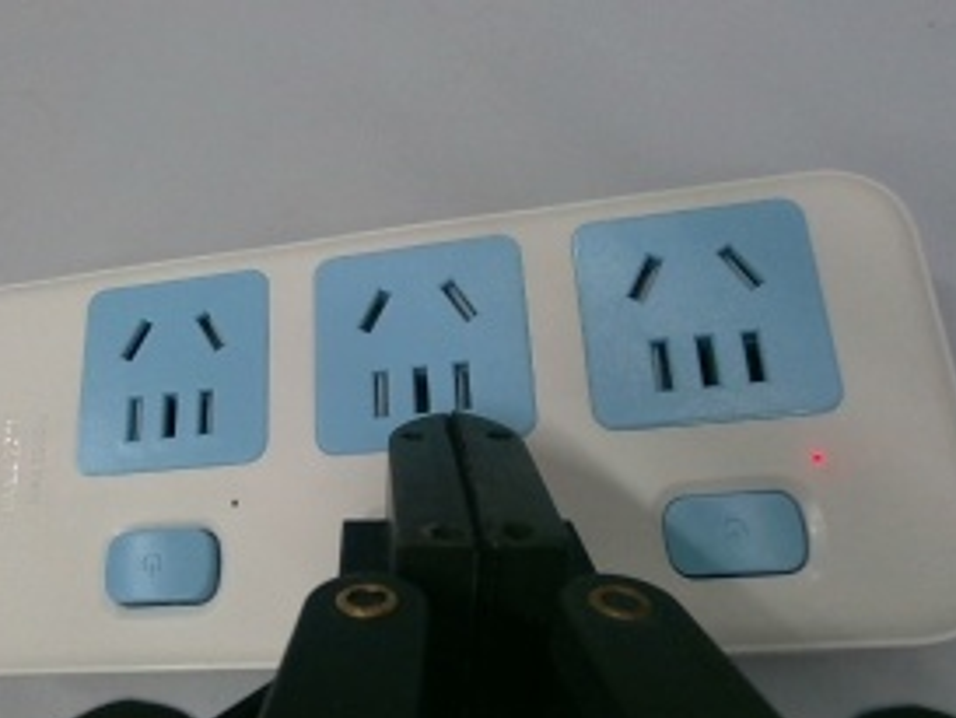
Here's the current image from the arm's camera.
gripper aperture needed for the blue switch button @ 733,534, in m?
approximately 0.011 m

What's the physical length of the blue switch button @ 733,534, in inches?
approximately 0.7 in

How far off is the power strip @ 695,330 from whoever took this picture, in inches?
approximately 4.4 in

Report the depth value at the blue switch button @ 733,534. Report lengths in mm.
approximately 103 mm

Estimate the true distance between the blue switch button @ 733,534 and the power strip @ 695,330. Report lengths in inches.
approximately 1.2 in

